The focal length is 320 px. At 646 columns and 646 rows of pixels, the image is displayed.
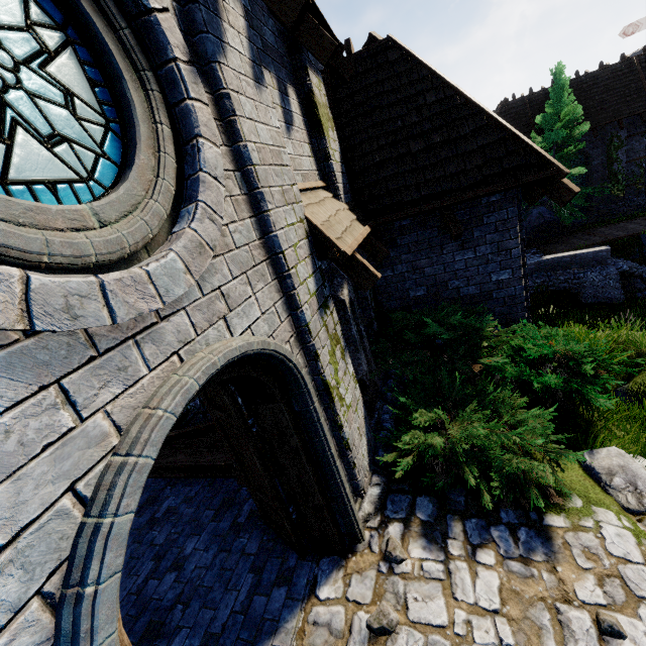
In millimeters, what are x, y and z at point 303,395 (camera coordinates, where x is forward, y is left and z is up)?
(2928, 178, -654)

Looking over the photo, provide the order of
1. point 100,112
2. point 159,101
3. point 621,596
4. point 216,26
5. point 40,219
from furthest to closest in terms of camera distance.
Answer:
point 621,596 → point 216,26 → point 159,101 → point 100,112 → point 40,219

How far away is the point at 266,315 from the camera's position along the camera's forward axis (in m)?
2.71

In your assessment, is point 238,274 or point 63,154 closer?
point 63,154

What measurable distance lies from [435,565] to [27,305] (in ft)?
12.8

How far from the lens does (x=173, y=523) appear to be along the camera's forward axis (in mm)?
4637

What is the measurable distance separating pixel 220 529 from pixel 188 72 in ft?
16.2

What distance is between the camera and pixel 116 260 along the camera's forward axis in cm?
166

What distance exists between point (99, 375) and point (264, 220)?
6.25 ft

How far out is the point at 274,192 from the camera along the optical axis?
2986 millimetres

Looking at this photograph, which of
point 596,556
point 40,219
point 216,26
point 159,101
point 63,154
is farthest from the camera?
point 596,556

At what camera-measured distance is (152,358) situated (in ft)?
5.28

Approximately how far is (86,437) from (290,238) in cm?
235

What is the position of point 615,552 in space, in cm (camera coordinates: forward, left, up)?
(305, -276, -217)

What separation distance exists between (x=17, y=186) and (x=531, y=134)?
26.1 meters

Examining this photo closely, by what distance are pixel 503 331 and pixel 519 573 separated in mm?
3407

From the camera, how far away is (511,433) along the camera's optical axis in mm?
3682

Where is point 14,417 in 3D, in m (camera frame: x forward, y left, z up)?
(1.07, 1.03, -0.31)

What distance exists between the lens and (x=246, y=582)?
3.55 metres

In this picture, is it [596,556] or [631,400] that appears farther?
[631,400]

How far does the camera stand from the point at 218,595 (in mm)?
3520

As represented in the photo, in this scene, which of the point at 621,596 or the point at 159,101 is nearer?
the point at 159,101

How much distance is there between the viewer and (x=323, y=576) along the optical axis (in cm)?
339
